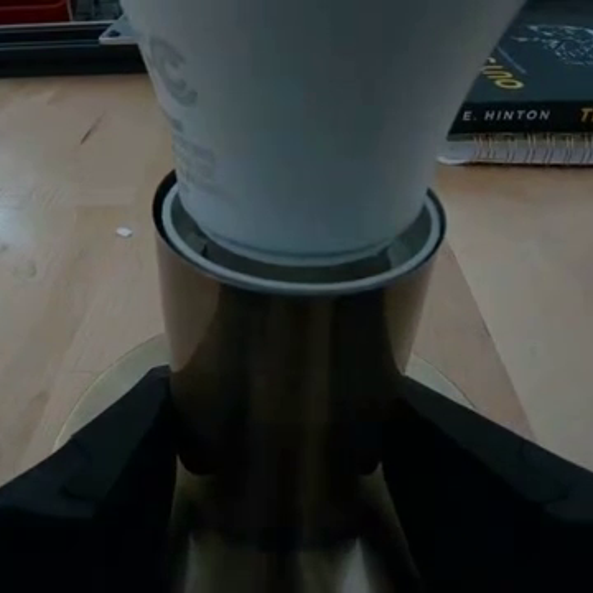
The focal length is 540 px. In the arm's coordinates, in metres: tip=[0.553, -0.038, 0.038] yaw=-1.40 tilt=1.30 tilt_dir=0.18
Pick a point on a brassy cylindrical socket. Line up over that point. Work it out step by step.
Brassy cylindrical socket: pixel (292, 356)
Going straight down, the gripper lands at: (274, 486)
Offset right in the picture ≈ 0.000 m
Offset up in the picture ≈ -0.026 m (measured in the arm's xy plane; from this camera angle, the point appears above the landing spot)
Picture right, in the arm's axes = (cos(yaw), sin(yaw)) = (cos(-1.40), sin(-1.40)) = (0.170, -0.985)
Picture up, in the arm's axes = (-sin(yaw), cos(yaw)) = (0.985, 0.170)
Move = offset right · picture right + offset up · picture up = 0.000 · (0.170, -0.985) + (-0.026) · (0.985, 0.170) = (-0.026, -0.004) m
New position = tip + move = (0.553, -0.038) + (-0.026, -0.004) = (0.527, -0.042) m
Length of the move = √((-0.026)² + (-0.004)²) = 0.026 m
Lined up to begin with (within 0.02 m)? 0.026 ≥ 0.02, so no
